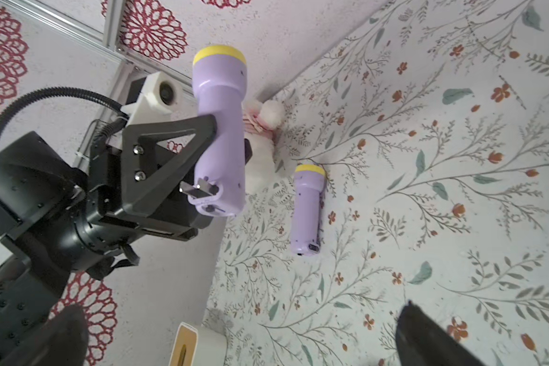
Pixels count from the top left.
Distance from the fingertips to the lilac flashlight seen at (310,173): 39 cm.
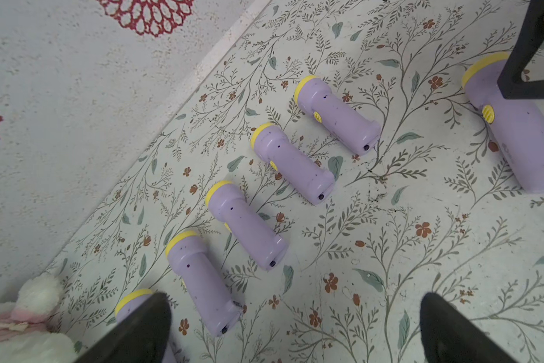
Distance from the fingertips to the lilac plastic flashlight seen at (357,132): 22 cm.
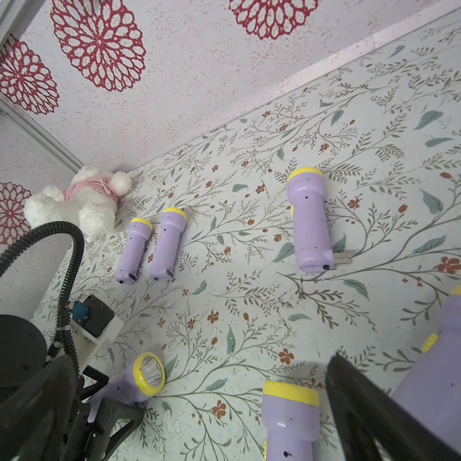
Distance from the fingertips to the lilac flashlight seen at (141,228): 43 cm.
